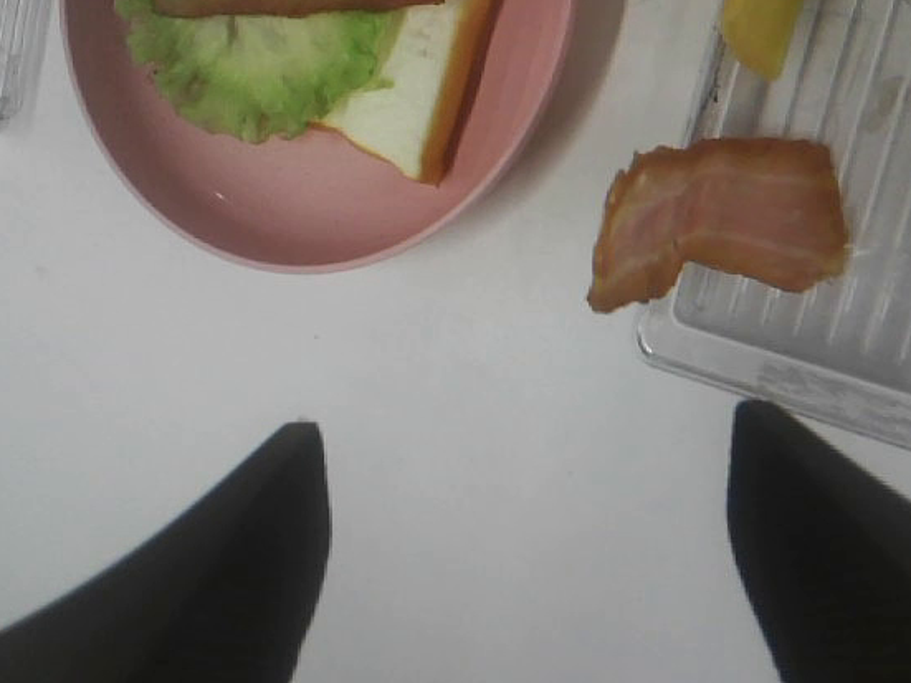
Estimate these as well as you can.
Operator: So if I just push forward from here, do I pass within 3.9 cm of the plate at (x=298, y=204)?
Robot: no
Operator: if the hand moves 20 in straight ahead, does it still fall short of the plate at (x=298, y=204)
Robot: no
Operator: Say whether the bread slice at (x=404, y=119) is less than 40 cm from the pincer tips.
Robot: yes
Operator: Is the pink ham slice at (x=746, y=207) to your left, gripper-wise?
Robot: no
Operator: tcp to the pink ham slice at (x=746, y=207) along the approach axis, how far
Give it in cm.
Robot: 16.0 cm
